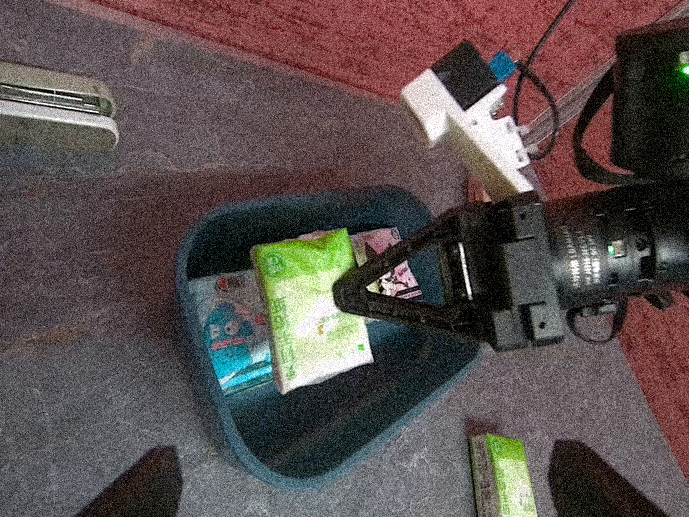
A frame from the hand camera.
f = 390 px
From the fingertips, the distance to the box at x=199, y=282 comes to 18.8 centimetres.
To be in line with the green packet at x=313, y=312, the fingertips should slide 3.3 centimetres to the left.
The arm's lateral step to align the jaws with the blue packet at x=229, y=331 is 8.5 centimetres to the left.
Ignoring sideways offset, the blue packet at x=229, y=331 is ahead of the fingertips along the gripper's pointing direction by 13.2 centimetres.
